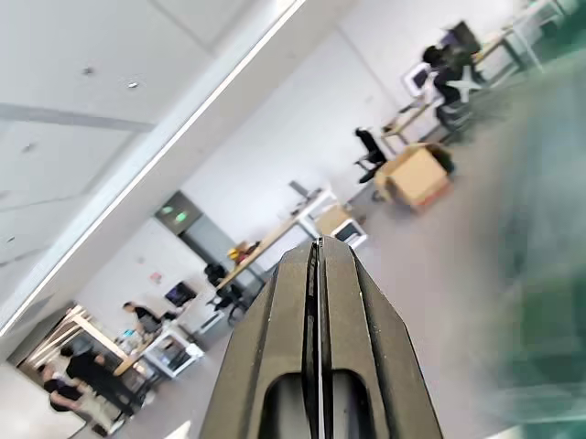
Say the depth of pixel (x=262, y=300). Use cm. Format: JSON
Answer: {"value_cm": 7.0}
need distance pixel (x=264, y=342) to pixel (x=303, y=265)
Use cm. Format: JSON
Answer: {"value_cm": 2.5}
Camera-to-pixel (x=362, y=286) range? Use cm. Format: JSON
Answer: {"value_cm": 7.0}
What is the Euclidean distance between pixel (x=362, y=286) and pixel (x=262, y=300)? Use cm. Format: JSON
Answer: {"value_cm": 2.6}
Given 18 cm, is pixel (x=303, y=265) nearer the camera than that? Format: JSON
Answer: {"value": true}
Estimate how far pixel (x=237, y=343) lies from pixel (x=278, y=314) in the physical scene. Use cm. Format: JSON
Answer: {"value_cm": 1.1}
Quick one: depth of pixel (x=319, y=262)? Use cm. Format: JSON
Answer: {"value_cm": 8.1}
From where this photo was taken, how far away is pixel (x=278, y=314)? Use cm. Format: JSON
Answer: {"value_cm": 6.6}
